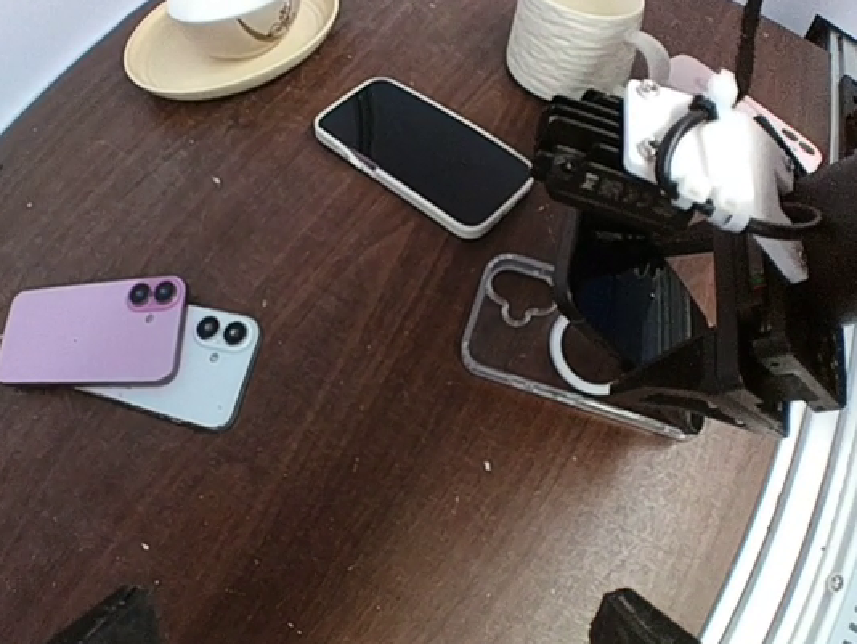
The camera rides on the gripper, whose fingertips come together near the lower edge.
wrist cam up-down from the gripper's centerline to the white mug at pixel (575,37): 15.1 cm up
the white case at pixel (390,182) relative offset (hand frame): 0.9 cm right, 4.5 cm up, 29.0 cm forward
the purple phone at pixel (97,331) L-R distance from jaws: 17.6 cm left
left or right from the jaws to the white mug at pixel (575,37): right
forward gap from the jaw tips along the gripper's pointing direction to the white mug at pixel (575,37): 30.5 cm
end effector to the purple phone at pixel (97,331) axial: 22.4 cm
